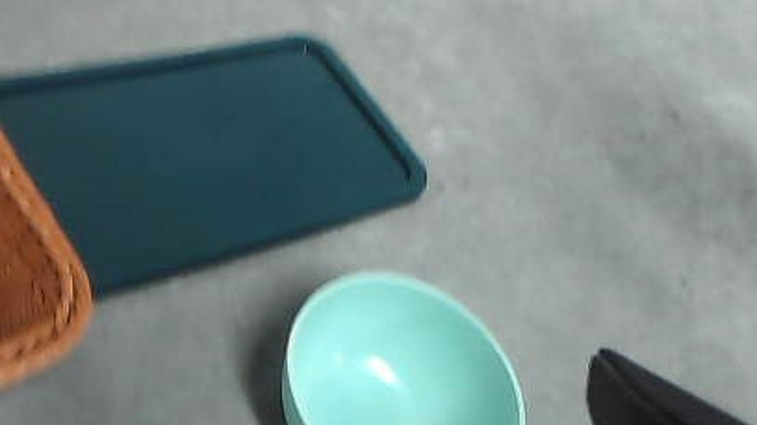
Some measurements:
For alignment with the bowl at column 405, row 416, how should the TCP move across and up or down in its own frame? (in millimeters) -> right 64, then down 202
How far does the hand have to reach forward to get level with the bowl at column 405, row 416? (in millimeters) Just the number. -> 264
